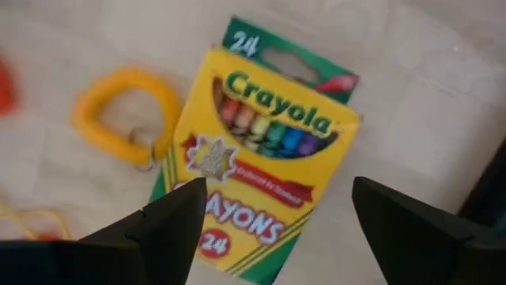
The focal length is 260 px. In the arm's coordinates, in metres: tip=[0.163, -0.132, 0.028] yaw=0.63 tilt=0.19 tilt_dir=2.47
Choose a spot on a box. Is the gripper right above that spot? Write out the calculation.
Box: at (265, 150)
Going straight down, the gripper lands at: (277, 177)
Offset right in the picture: about -0.006 m
Offset up in the picture: about 0.013 m
Picture right, in the arm's axes = (cos(yaw), sin(yaw)) = (cos(0.63), sin(0.63)) = (0.808, 0.589)
Picture up, in the arm's axes = (-sin(yaw), cos(yaw)) = (-0.589, 0.808)
Move = offset right * picture right + offset up * picture up = -0.006 * (0.808, 0.589) + 0.013 * (-0.589, 0.808) = (-0.013, 0.007) m
New position = tip + move = (0.163, -0.132) + (-0.013, 0.007) = (0.150, -0.125) m
Length of the move = sqrt((-0.013)^2 + 0.007^2) = 0.015 m
Lined up (within 0.02 m)? 0.015 < 0.02, so yes
